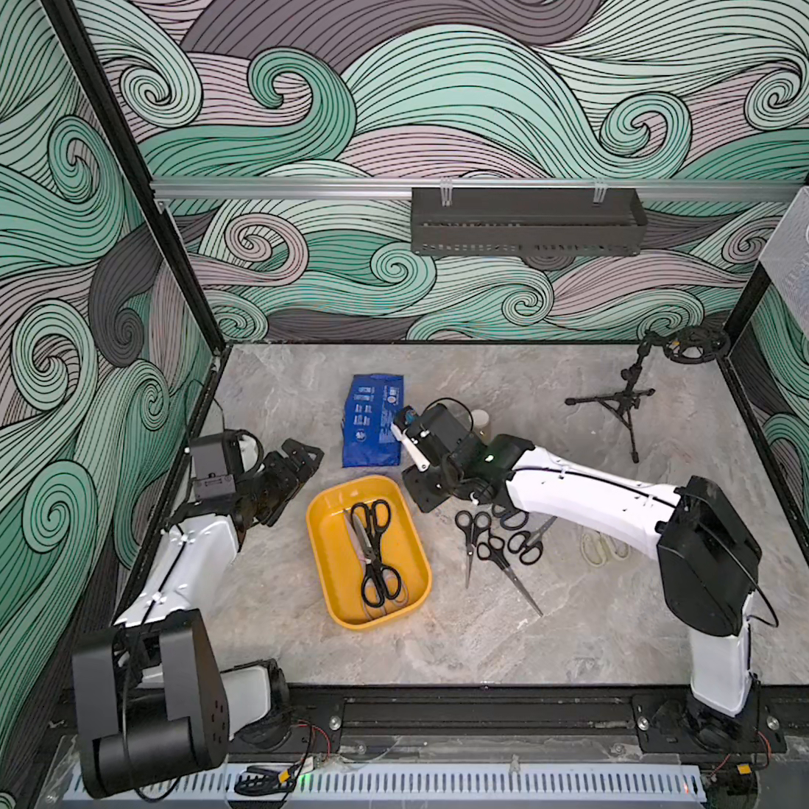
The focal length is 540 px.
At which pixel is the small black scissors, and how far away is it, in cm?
(529, 545), 92.3 cm
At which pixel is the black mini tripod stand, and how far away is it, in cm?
(707, 346), 83.5 cm
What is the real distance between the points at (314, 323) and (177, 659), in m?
0.912
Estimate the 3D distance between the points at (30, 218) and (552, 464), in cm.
76.2
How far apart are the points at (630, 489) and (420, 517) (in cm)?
50.4
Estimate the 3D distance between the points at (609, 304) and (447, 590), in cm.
71.7
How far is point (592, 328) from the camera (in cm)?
124.7
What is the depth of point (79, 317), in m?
0.819
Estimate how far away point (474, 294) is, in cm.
118.4
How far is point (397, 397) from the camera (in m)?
1.105
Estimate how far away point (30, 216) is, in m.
0.725
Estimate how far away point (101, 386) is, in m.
0.871
